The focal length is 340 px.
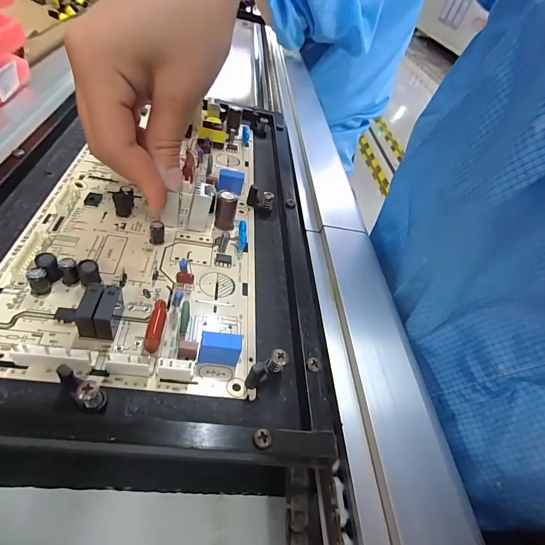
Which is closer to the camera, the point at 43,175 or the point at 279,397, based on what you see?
the point at 279,397

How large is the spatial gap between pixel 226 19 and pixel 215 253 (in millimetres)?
115

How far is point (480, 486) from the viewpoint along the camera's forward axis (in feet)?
0.511

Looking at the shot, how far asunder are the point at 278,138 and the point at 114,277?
22.6cm

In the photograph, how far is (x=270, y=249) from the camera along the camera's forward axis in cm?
22.3

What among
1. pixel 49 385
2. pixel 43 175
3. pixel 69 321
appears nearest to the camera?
pixel 49 385

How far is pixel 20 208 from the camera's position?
0.633ft

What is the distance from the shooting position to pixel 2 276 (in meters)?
0.158

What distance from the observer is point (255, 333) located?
0.173 m

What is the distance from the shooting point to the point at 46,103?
0.906ft

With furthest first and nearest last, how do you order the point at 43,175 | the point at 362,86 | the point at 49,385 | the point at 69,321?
the point at 362,86 > the point at 43,175 > the point at 69,321 > the point at 49,385

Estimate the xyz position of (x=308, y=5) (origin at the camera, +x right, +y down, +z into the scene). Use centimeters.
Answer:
(4.8, -36.7, 50.6)

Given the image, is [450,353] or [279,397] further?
[450,353]

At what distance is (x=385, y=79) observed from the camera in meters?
0.711

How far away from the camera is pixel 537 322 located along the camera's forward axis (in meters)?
0.151

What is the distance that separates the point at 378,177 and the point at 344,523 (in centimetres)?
220.5

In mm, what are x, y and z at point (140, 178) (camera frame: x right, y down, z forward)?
(-71, -49, 181)

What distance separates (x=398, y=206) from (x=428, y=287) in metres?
0.080

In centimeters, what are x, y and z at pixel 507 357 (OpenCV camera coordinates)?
(10.2, 3.8, 15.4)

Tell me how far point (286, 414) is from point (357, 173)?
2.076 metres

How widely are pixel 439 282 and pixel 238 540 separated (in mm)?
192

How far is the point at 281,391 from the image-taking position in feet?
0.507
